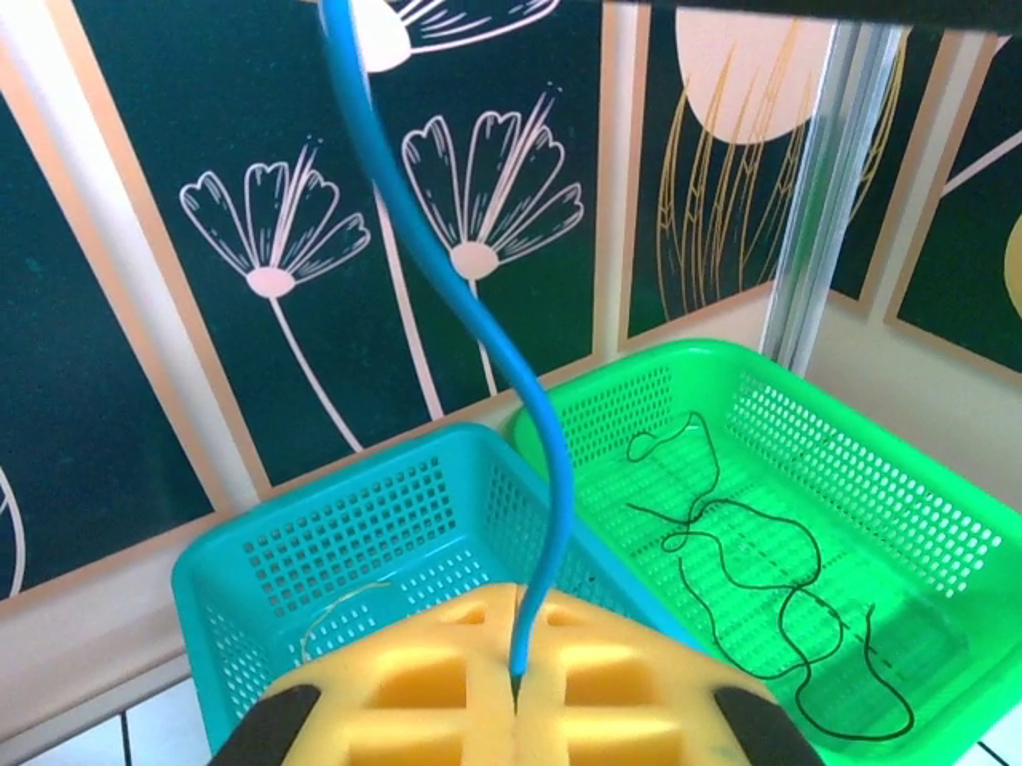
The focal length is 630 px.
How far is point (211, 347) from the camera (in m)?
0.406
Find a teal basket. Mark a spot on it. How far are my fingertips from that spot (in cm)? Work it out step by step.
Where the fingertips would meet: at (517, 616), depth ≈ 9.4 cm
Teal basket: at (320, 535), depth ≈ 50.0 cm
Ahead = object depth - fingertip depth = 50.0 - 9.4 = 40.6 cm
Right of the fingertips ≈ -15.0 cm
Down from the fingertips ≈ 8.4 cm
Distance = √(ahead² + right² + down²) = √(40.6² + (-15.0)² + 8.4²) = 44.1 cm
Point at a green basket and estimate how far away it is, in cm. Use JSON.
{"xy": [911, 479], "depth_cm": 49.7}
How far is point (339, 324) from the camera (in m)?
0.446
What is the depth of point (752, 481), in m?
0.605
